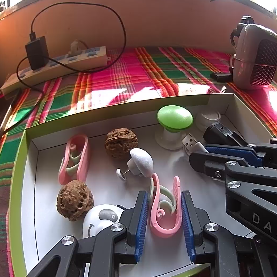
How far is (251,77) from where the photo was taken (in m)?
0.225

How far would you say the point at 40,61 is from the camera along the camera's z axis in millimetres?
281

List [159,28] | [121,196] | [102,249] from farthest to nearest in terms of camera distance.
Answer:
[159,28]
[121,196]
[102,249]

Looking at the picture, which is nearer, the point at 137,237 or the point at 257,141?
the point at 137,237

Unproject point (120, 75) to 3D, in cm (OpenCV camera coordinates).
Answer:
(-3.3, -10.8, 26.8)

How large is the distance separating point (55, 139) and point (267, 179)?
184 millimetres

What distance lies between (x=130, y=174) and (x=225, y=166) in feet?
0.265

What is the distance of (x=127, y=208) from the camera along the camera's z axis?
4.81 inches

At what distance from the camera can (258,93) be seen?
0.838 feet

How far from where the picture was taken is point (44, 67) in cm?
28.4

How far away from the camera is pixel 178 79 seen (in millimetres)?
265

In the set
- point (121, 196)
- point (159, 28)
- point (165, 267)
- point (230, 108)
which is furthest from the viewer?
point (159, 28)

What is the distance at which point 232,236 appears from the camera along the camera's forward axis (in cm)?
5.9

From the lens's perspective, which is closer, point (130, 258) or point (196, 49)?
point (130, 258)

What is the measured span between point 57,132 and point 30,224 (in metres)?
0.092

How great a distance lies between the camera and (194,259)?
0.189 ft

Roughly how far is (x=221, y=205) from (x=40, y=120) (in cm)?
24.0

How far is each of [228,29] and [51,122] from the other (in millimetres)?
531

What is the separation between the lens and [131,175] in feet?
0.465

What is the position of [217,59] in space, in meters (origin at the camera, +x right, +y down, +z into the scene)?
(0.203, -0.223, 0.371)

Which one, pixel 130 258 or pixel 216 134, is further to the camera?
pixel 216 134

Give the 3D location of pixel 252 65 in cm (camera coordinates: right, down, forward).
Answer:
(18.6, -13.0, 20.9)

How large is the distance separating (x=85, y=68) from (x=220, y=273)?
0.351 metres
